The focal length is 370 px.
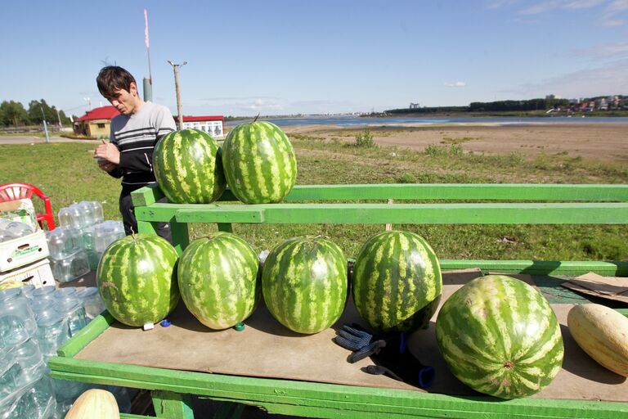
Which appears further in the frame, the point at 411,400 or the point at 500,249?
the point at 500,249

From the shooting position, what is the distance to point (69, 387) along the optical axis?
3.20 metres

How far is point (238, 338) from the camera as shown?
2217 mm

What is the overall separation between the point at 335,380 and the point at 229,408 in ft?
5.28

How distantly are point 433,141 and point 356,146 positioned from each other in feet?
35.1

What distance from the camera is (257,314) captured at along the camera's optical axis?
8.20 feet

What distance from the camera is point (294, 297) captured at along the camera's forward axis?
2018 millimetres

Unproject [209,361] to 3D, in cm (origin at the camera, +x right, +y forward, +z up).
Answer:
(-57, 200, -82)

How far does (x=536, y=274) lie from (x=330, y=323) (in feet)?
6.77

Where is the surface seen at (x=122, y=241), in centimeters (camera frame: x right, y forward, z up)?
(-120, 231, -20)

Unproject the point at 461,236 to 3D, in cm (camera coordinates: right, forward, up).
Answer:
(283, 705, -52)

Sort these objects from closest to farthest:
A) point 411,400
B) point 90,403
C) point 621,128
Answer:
1. point 411,400
2. point 90,403
3. point 621,128

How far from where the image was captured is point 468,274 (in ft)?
10.2

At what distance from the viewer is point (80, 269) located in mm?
5910

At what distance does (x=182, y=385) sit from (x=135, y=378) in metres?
0.27

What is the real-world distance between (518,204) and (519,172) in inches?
574

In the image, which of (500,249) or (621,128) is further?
(621,128)

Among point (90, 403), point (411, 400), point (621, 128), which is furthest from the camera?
point (621, 128)

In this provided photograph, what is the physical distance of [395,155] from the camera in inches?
867

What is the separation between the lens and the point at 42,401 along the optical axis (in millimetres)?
2949

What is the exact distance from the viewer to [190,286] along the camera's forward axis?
212cm

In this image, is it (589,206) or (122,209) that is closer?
(589,206)

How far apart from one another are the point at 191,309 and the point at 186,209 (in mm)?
646
